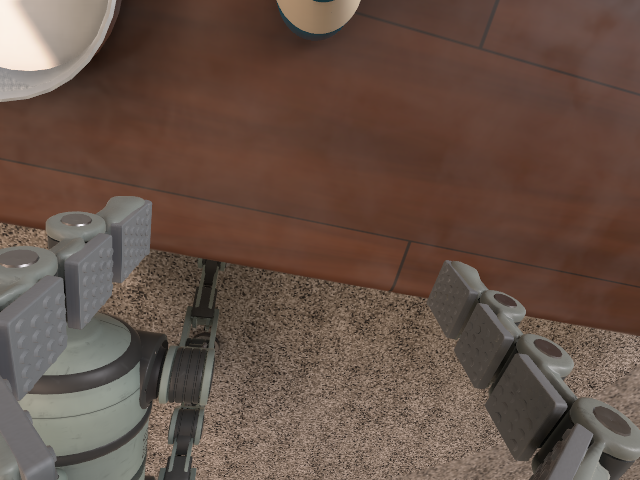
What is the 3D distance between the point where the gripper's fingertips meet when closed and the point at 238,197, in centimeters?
11.9

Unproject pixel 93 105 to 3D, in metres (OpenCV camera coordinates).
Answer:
(-0.137, -0.081, 0.223)

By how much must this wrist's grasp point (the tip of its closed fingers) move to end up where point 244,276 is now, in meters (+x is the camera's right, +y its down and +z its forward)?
(-0.223, 0.105, 0.977)

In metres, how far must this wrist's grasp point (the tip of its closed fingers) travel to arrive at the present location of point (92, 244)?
0.073

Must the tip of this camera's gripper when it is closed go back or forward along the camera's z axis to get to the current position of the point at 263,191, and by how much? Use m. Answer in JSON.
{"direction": "forward", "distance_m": 0.102}

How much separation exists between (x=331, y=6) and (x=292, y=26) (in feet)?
0.139

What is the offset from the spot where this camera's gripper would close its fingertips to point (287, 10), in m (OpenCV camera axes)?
(-0.007, -0.110, 0.017)

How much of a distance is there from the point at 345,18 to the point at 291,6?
26mm

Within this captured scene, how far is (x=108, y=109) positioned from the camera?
22.5cm

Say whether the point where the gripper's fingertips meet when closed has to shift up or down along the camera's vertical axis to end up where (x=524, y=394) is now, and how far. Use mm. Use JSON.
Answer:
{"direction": "down", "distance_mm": 35}

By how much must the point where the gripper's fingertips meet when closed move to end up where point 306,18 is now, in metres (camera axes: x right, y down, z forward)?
(0.002, -0.104, 0.013)

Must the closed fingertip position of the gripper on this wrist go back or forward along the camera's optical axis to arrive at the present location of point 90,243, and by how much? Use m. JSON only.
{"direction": "back", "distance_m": 0.047}

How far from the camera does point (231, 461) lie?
1.460 metres

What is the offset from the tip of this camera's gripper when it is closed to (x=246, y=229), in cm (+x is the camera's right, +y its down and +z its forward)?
(-4.4, -1.4, 11.2)

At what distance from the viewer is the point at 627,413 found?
147.5 cm

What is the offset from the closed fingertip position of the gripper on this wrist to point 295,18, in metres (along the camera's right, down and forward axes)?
(-0.003, -0.107, 0.019)

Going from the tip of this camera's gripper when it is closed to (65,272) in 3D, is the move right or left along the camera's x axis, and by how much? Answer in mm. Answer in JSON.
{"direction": "left", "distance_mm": 57}

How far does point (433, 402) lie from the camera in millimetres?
1390

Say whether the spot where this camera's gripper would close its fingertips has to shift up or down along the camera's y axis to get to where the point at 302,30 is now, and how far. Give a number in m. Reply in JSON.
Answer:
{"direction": "up", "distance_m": 0.108}
